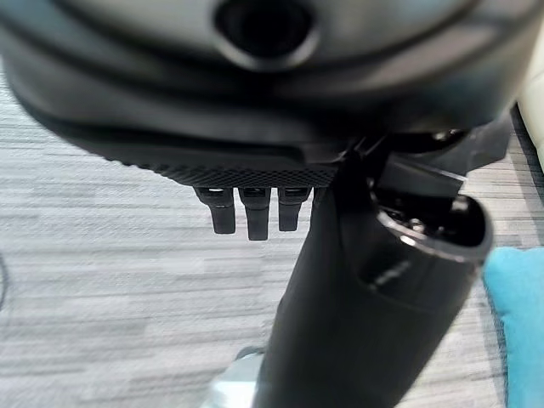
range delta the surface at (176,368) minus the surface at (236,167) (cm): 44.3
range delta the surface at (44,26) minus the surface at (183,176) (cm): -4.2
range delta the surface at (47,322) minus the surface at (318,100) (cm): 44.2
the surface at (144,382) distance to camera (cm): 50.2
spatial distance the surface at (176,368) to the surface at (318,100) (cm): 61.2
